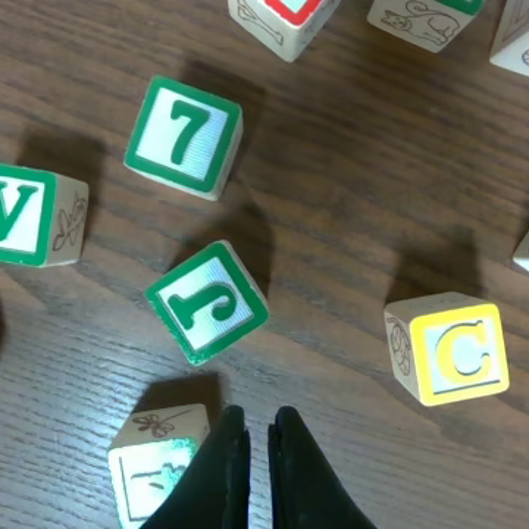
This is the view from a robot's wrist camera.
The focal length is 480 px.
If the arm on the image's right takes whichever of the two is further right, which does it take, the yellow block @ (456, 331) or the green-lettered block @ (204, 299)? Format: JSON
=> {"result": "the yellow block"}
Suppose the picture is reflected across a vertical line. Would the yellow block @ (456, 331) then sit to the left or right of the green-lettered block @ (204, 299)? Format: JSON
=> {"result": "left"}
